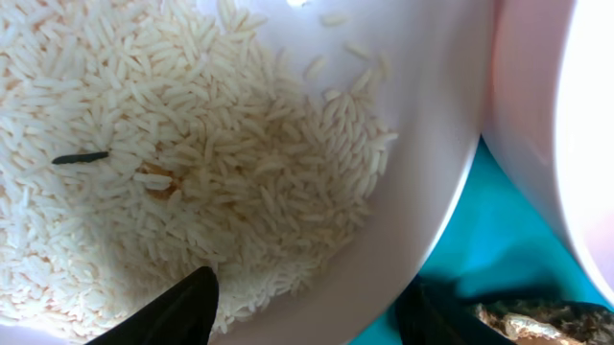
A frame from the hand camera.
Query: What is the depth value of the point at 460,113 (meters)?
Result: 0.065 meters.
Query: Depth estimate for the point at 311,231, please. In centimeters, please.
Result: 9.3 centimeters.
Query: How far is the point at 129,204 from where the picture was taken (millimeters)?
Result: 84 millimeters.
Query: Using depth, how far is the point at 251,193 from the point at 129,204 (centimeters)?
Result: 3.3 centimeters.
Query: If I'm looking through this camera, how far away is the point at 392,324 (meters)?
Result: 0.115 meters.
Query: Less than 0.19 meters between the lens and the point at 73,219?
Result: Yes.
